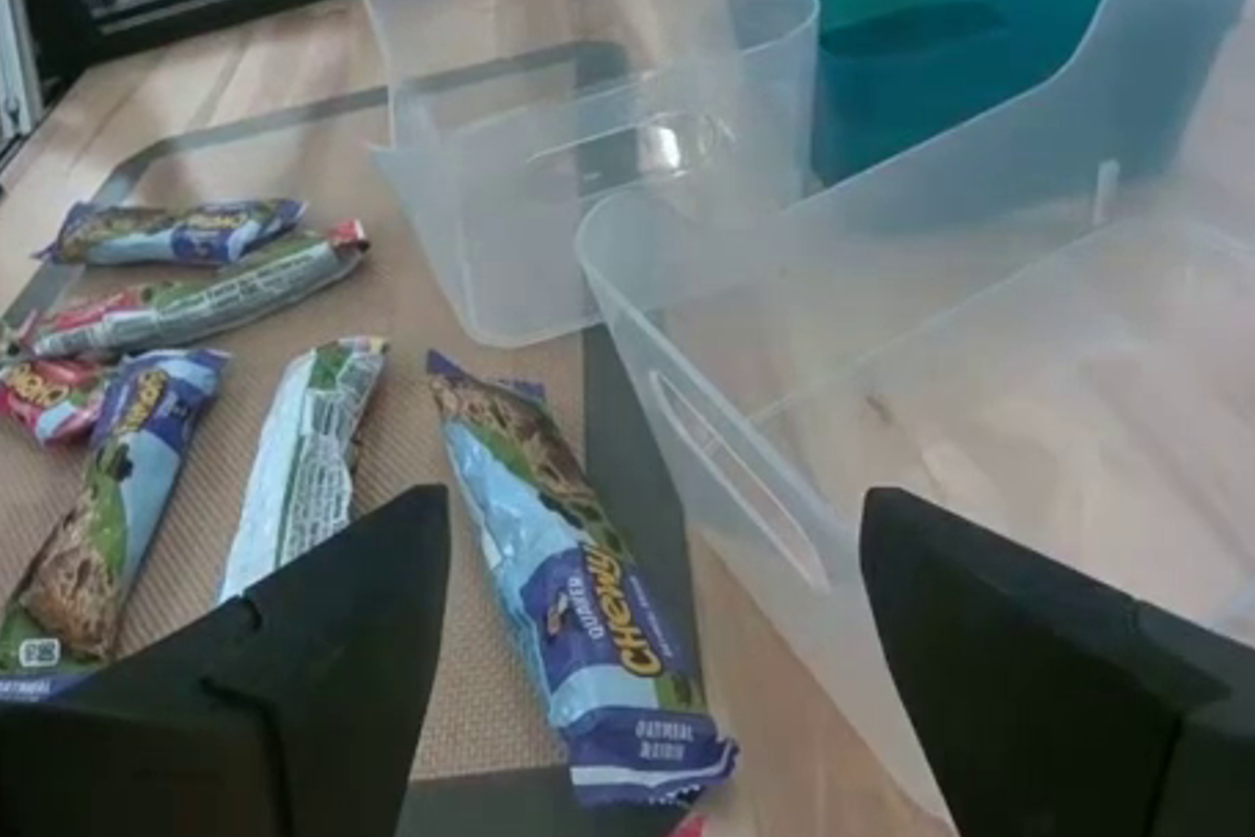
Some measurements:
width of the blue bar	0.03 m.
